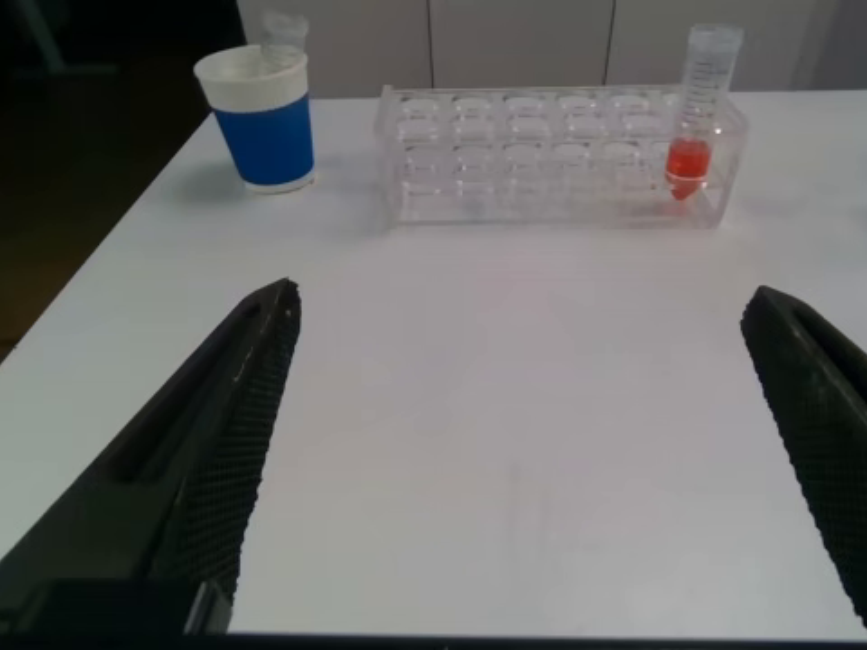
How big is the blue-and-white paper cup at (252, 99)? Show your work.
Real size ≈ 11.0 cm
Edges: (248, 45), (259, 191)
Size in pixels = √((259 − 248)² + (191 − 45)²) = 146 px
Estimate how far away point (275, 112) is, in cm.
41.1
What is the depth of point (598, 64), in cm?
132.6
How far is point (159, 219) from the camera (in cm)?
43.4
